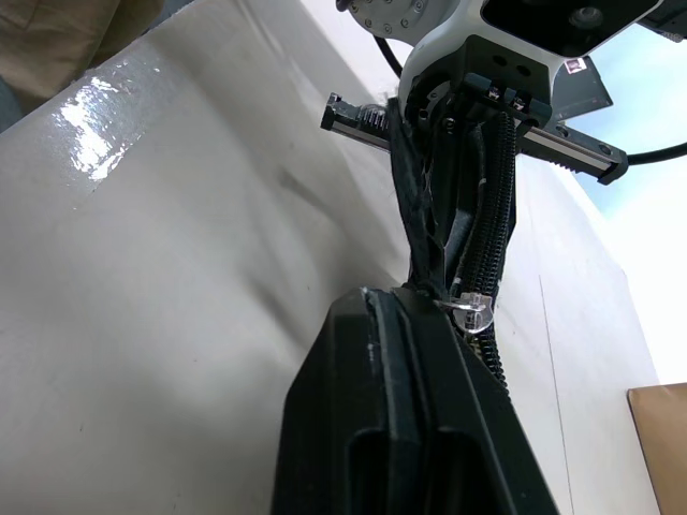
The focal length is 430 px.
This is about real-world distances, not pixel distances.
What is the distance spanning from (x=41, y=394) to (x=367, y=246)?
0.550 feet

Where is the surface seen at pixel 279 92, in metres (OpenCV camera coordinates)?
(-0.035, -0.098, 0.252)

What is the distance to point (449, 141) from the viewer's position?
0.15 m

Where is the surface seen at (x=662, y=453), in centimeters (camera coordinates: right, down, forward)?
(35.1, 21.2, 45.4)

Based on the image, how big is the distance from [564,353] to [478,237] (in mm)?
364

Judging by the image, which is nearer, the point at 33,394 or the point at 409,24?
the point at 33,394

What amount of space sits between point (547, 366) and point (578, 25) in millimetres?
308

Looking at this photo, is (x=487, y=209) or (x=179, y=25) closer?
(x=487, y=209)

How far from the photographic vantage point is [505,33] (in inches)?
5.73

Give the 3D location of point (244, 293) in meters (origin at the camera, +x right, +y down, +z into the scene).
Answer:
(-0.038, 0.014, 0.169)

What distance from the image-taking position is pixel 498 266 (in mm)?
112

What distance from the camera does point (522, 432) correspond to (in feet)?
0.20

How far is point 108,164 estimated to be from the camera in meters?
0.15

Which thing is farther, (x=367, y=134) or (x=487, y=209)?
(x=367, y=134)

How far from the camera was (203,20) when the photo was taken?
0.757 feet

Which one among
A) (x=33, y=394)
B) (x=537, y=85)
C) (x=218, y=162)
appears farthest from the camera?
(x=218, y=162)

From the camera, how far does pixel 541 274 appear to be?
0.46 metres

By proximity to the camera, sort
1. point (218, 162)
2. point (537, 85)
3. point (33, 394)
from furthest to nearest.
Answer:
point (218, 162)
point (537, 85)
point (33, 394)

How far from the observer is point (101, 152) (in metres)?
0.15

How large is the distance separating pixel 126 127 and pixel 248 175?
0.06 m

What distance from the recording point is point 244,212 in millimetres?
188

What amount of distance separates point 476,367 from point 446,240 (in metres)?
0.06

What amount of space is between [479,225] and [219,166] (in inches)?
4.81
